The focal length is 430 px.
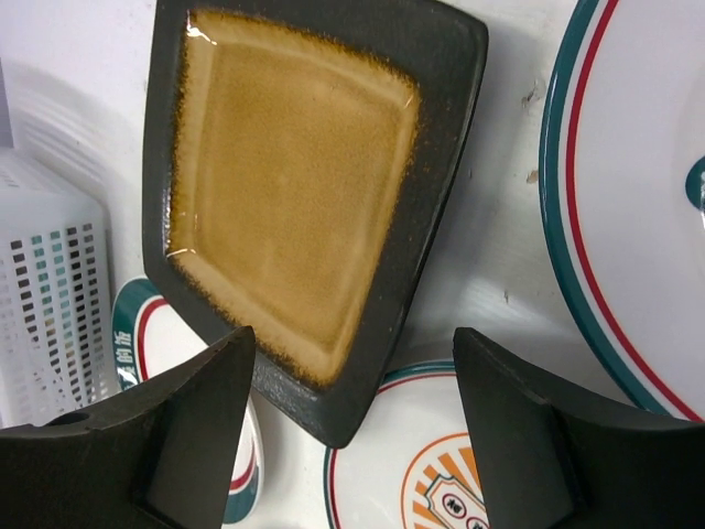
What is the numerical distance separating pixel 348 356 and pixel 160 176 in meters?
0.169

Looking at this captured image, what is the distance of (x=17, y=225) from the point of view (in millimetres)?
305

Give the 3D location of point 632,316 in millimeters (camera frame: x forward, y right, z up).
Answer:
(138, 89, -16)

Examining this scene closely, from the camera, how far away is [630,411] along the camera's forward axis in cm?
7.5

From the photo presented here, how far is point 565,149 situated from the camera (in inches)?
5.36

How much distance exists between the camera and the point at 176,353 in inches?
13.85

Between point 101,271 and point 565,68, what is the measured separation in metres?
0.394

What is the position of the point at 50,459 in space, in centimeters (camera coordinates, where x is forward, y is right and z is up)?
(5.0, -3.6, -2.2)

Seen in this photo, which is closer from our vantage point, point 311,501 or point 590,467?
point 590,467

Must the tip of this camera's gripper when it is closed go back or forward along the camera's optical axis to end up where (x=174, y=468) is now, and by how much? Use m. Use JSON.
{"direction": "back", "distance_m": 0.066}

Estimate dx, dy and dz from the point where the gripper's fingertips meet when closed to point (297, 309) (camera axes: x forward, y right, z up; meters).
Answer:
(0.087, -0.030, 0.001)

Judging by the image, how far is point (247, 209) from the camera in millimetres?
250

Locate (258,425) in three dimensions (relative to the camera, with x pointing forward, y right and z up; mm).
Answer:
(284, -65, -104)

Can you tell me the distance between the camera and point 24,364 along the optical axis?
0.342 metres

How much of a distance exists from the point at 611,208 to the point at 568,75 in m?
0.044

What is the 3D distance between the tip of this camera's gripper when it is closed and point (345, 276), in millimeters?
64

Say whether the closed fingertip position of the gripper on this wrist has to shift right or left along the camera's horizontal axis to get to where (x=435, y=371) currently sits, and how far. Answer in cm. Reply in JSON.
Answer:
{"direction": "right", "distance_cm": 3.8}

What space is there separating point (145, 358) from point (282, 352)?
21.7cm

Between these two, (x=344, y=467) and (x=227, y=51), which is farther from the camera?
(x=344, y=467)

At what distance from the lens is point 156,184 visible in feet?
0.901

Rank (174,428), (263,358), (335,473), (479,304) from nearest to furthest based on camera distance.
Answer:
(174,428) < (479,304) < (263,358) < (335,473)

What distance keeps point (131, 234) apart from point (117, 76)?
0.398ft

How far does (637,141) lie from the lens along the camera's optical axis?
0.434 ft

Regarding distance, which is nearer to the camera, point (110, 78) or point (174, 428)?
point (174, 428)

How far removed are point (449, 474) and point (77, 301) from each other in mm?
337

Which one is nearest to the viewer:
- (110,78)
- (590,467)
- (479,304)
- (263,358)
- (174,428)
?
(590,467)

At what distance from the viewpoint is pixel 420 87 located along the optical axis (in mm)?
154
